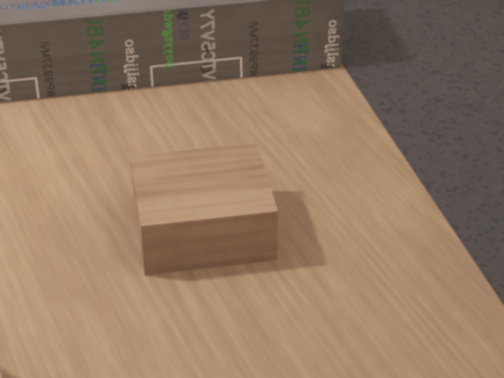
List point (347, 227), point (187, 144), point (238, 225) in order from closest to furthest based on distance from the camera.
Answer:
point (238, 225)
point (347, 227)
point (187, 144)

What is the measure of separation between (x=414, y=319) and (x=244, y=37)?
16.1 cm

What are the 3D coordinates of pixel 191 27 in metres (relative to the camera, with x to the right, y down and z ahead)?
(-0.025, -0.067, 0.468)

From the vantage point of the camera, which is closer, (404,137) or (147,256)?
(147,256)

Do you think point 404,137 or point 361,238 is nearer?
point 361,238

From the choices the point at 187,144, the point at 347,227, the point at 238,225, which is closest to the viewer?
the point at 238,225

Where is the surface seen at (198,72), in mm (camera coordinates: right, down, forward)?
(-23, -50, 482)

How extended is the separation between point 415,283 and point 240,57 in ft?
0.477

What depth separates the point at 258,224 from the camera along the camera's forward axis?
0.381 metres

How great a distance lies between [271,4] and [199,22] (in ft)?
0.101

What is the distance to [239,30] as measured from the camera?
473mm

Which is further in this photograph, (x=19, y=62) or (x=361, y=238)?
(x=19, y=62)

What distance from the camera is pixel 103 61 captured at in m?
0.470

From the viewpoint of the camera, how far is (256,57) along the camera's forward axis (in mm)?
483

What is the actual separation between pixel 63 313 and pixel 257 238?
0.229 feet

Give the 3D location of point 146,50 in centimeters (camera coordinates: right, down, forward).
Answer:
(-4.4, -5.8, 47.0)

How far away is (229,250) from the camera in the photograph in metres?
0.386

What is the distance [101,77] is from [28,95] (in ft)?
0.103

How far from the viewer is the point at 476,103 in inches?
18.56

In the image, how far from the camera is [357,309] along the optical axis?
372 millimetres

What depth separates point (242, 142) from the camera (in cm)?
44.9

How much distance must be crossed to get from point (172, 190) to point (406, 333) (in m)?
0.093

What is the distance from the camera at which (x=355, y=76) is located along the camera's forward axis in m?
0.489
